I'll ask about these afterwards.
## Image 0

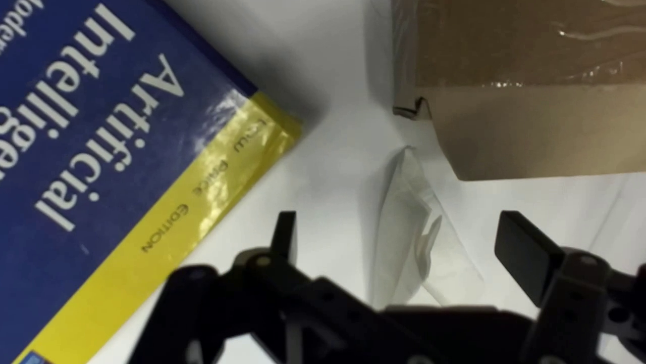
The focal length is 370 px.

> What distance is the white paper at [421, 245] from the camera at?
Approximately 17 cm
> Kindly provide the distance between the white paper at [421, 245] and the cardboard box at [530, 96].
Approximately 8 cm
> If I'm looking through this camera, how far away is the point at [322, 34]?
Approximately 18 cm
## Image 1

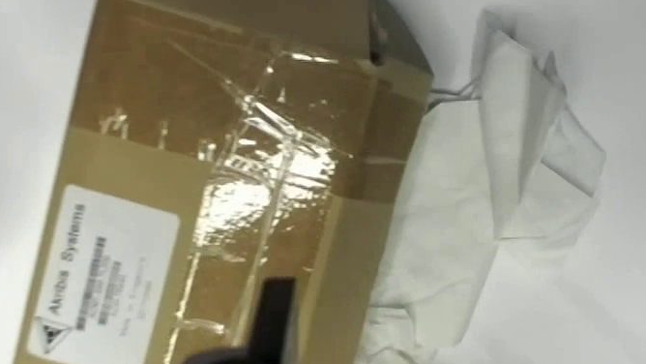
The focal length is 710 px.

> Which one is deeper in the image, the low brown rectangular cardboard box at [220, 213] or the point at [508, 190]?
The point at [508, 190]
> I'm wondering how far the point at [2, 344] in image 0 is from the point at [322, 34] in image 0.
Approximately 20 cm
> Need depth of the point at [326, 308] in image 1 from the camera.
Approximately 31 cm
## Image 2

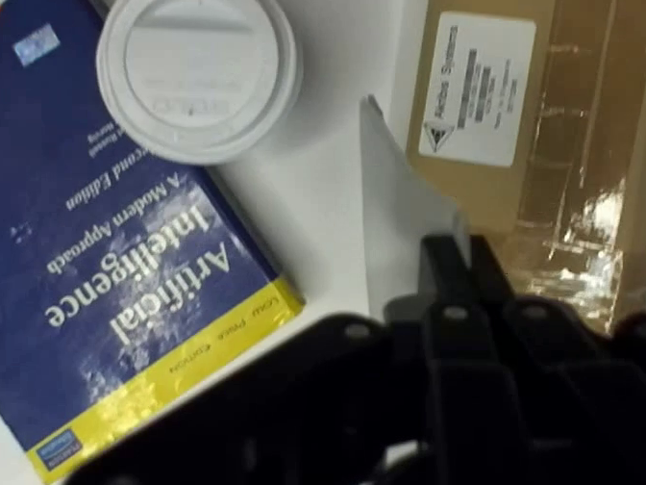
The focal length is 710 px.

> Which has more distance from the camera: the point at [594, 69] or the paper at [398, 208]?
The point at [594, 69]
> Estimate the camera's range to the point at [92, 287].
Approximately 40 cm
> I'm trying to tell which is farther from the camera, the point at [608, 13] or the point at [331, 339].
The point at [608, 13]
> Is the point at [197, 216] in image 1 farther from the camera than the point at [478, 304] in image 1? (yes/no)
No
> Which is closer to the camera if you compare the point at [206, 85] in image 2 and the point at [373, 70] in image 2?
The point at [206, 85] in image 2
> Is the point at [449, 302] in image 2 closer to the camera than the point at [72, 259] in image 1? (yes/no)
Yes
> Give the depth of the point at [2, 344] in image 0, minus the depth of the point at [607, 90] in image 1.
-21 cm
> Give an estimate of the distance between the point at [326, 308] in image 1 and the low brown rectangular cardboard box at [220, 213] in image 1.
Approximately 6 cm
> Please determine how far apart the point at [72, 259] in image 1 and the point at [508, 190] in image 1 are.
Approximately 21 cm
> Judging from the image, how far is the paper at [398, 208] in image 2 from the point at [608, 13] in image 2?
Approximately 24 cm
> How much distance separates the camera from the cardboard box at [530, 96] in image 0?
Approximately 14 cm
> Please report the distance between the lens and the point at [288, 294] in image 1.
Approximately 15 cm
